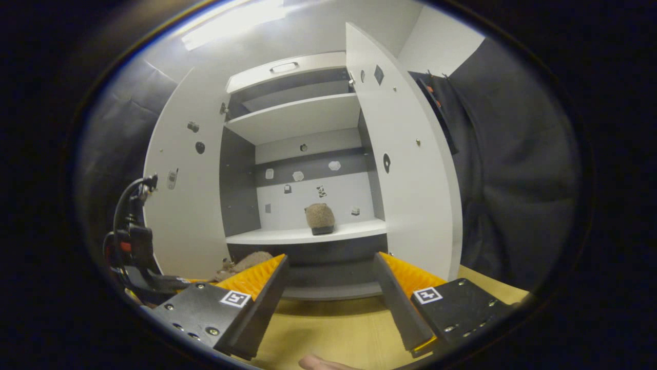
What distance is the point at (326, 203) from the camera at? -> 69.4 centimeters
Estimate the distance that separates the point at (326, 203) and the point at (317, 190). -> 7.0 centimeters
Range to the point at (437, 206)? -> 15.7 centimeters
hey which is further back, the point at (412, 254) or the point at (409, 278) -> The point at (412, 254)
which of the point at (231, 147) and the point at (268, 219) does the camera see from farther away -> The point at (268, 219)
